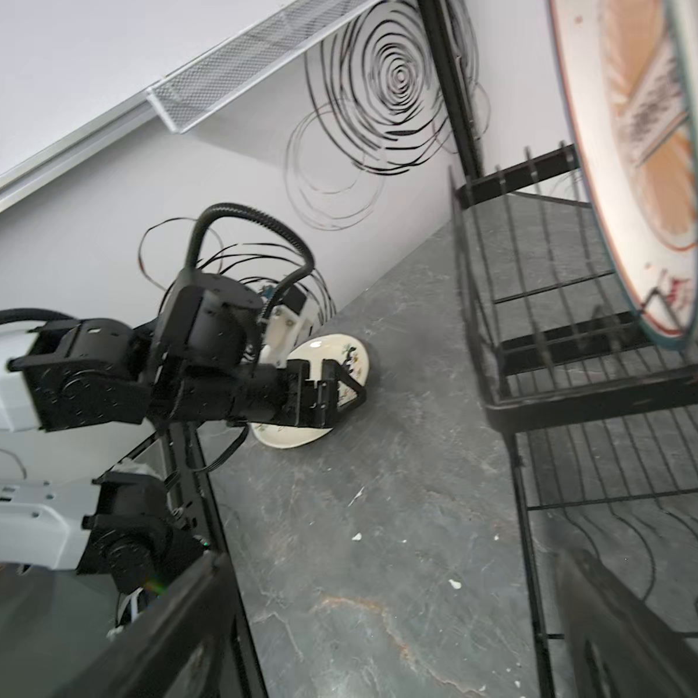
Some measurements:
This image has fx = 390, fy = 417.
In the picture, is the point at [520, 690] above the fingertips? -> No.
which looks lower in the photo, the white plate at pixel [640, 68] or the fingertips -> The fingertips.
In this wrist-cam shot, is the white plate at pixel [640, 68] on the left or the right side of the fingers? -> Right.
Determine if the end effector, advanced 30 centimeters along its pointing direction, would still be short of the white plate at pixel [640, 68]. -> No.
